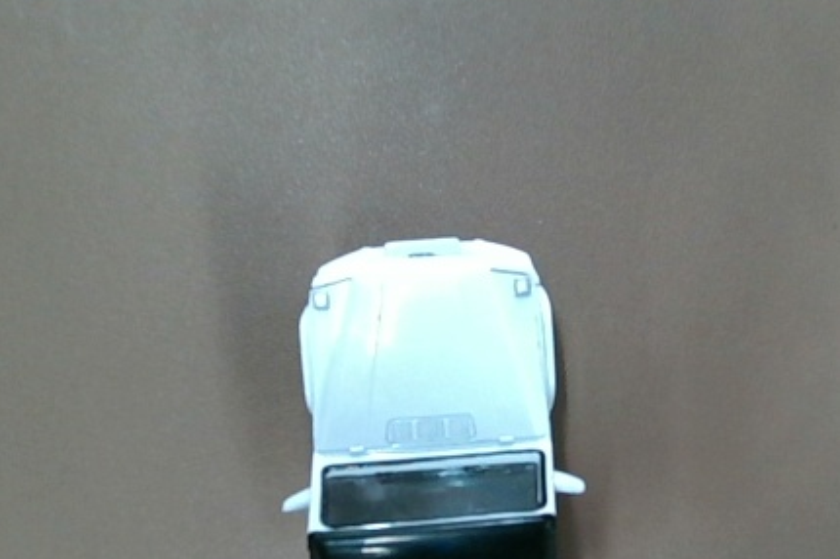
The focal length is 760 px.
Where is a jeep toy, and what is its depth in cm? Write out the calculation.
Location: (430, 378)
Endpoints: (311, 542), (555, 542)
Size in pixels = 555 - 311 = 244 px
Actual size ≈ 4.2 cm
Distance = focal length × actual size / size in pixels = 760 × 4.2 / 244 = 13.1 cm
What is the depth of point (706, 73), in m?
0.169
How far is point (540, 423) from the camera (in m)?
0.140
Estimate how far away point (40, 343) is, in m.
0.171
